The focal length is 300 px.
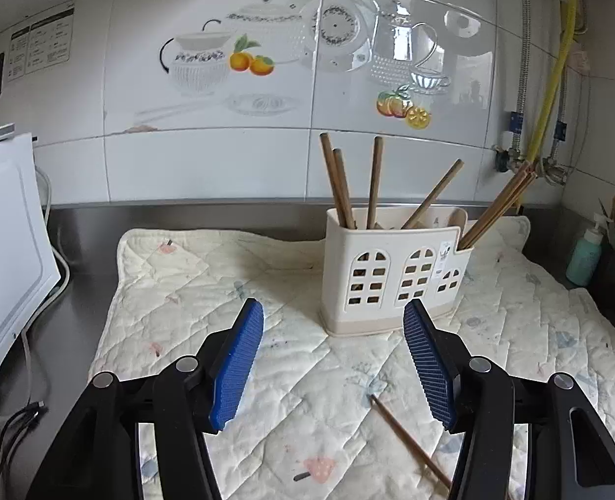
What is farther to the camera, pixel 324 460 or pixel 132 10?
pixel 132 10

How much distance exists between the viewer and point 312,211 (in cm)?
46.0

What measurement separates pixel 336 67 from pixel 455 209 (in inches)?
10.60

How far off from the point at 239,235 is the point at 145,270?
0.164 meters

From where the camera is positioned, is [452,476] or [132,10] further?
[132,10]

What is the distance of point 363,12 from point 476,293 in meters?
0.481

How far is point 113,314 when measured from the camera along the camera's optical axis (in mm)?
351

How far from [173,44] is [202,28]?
47 millimetres

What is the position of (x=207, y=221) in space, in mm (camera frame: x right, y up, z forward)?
(-150, 41, 437)

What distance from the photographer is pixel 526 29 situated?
321mm

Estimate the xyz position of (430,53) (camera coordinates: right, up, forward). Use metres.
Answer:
(0.194, 0.316, 0.384)

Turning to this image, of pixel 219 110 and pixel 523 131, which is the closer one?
pixel 219 110

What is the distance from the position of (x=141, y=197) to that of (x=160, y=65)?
206 mm

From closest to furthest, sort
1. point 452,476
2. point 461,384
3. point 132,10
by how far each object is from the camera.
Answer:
point 461,384, point 452,476, point 132,10

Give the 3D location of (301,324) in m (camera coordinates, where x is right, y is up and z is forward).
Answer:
(-0.009, -0.094, 0.375)

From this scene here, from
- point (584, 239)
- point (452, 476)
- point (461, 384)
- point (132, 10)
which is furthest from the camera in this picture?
point (584, 239)

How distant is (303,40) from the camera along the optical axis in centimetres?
35.7

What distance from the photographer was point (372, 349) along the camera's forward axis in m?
0.337

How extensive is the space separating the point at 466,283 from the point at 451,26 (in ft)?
1.469

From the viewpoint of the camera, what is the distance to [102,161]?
0.386 metres

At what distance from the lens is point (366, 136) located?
44.0 cm

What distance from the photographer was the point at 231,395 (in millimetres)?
80

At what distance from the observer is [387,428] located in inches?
9.45
